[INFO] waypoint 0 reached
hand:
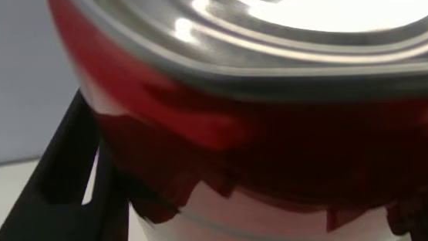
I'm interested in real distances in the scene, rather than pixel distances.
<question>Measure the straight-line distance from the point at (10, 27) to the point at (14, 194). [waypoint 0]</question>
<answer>roughly 0.154 metres</answer>
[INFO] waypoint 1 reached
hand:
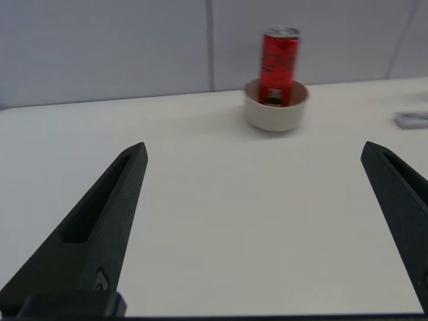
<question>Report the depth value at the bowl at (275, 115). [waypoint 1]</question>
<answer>roughly 0.462 metres</answer>
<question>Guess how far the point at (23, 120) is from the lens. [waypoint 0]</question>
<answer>roughly 0.385 metres</answer>
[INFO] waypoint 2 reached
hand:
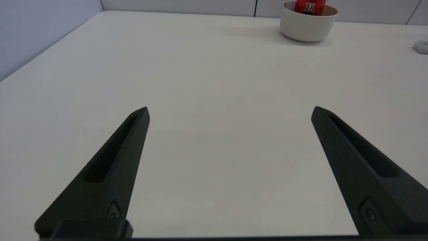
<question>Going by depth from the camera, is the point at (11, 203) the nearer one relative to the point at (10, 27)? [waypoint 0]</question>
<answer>no</answer>
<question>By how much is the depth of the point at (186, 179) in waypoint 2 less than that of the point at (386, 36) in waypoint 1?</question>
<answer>0.349 metres</answer>
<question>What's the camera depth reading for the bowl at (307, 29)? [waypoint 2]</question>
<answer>roughly 0.426 metres</answer>
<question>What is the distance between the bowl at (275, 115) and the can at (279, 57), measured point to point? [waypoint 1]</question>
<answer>roughly 0.090 metres</answer>
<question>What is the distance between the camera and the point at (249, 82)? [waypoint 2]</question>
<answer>roughly 0.339 metres</answer>
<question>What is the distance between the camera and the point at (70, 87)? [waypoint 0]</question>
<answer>roughly 0.366 metres</answer>
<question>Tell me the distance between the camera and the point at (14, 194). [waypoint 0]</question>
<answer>roughly 0.405 metres</answer>
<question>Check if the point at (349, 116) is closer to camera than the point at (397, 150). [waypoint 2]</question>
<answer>no</answer>
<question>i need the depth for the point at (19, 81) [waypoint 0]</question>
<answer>roughly 0.351 metres</answer>
